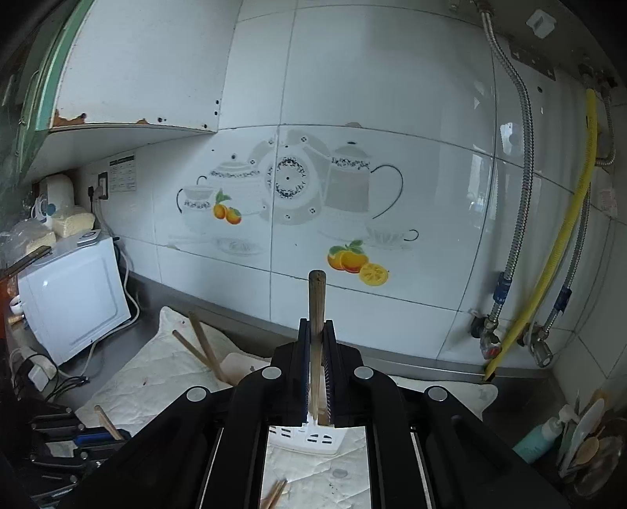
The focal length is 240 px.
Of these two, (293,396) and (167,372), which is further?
(167,372)

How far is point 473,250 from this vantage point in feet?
1.005

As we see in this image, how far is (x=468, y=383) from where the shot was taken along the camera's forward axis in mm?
343

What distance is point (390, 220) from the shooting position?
1.095 feet

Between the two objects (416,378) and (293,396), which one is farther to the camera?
(416,378)

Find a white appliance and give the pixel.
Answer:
(75,298)

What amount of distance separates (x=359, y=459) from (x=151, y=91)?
631 mm

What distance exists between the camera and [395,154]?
29.9 centimetres

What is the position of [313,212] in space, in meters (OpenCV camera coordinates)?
(0.002, -0.083, 0.365)

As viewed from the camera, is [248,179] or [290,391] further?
[248,179]

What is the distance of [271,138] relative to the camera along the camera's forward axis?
342 mm

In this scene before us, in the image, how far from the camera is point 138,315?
569mm

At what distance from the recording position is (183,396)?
0.063 meters

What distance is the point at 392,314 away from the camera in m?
0.383

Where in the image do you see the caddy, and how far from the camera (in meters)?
[310,441], 0.290 meters

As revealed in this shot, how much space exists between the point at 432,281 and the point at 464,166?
182 millimetres

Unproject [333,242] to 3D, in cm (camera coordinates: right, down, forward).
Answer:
(3.2, -3.8, 37.2)

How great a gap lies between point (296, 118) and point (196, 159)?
211 millimetres

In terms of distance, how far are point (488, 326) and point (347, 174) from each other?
1.058ft
